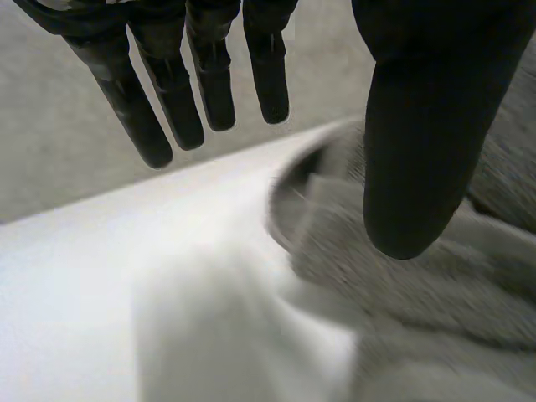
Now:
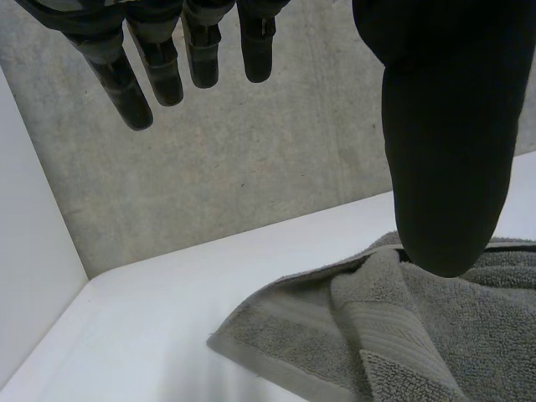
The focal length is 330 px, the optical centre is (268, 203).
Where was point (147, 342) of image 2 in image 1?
out of view
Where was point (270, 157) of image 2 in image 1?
[78, 114]
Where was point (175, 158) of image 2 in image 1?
out of view
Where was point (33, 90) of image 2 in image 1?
out of view
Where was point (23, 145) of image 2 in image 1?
out of view
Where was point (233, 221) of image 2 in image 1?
[38, 196]
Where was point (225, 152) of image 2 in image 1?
[9, 105]
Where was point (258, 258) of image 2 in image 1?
[57, 239]
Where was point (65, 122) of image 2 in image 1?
out of view
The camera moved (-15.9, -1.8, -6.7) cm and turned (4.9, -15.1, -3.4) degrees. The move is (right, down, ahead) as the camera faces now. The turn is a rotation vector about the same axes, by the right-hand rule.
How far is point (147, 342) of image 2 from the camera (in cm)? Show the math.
In image 1: out of view, so can't triangulate
Estimated depth: about 42.4 cm
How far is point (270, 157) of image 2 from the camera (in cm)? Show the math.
In image 1: (78, 114)
Lens distortion: small
Without the rotation = (78, 114) rotated by (-4.9, 15.1, 3.4) degrees = (187, 144)
Shift in x = 187 - 270 = -83 px
Pixels from centre = 187 - 268 = -81 px
Depth = (focal length * move right - pixels from centre * move ahead) / shift = (330 * (-15.9) - (-81) * (-6.7)) / (-83) = (-5247 - 542.7) / (-83) = -5789.7 / (-83) = 69.8 cm
